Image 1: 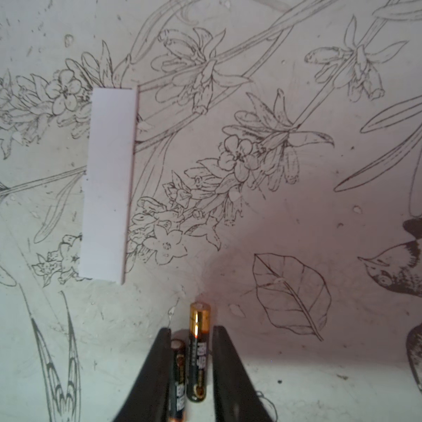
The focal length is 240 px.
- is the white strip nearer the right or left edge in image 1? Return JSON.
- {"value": "left"}
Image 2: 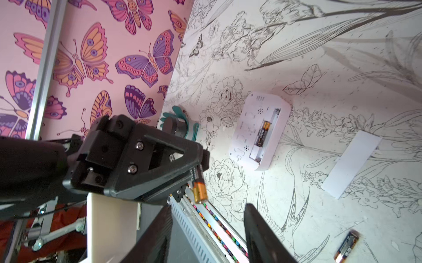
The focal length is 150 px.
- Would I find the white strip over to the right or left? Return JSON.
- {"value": "right"}
